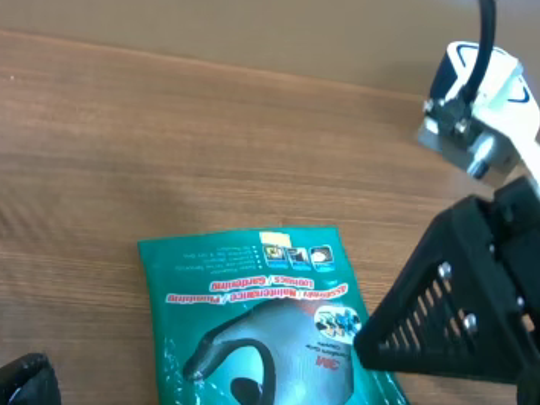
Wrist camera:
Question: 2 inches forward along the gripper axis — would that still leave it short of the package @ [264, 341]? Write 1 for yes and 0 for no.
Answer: 1

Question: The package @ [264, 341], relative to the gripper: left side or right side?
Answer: The package @ [264, 341]? left.

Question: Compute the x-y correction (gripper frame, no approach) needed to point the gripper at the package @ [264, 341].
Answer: The gripper should go 0.7 inches left and 4.5 inches down.

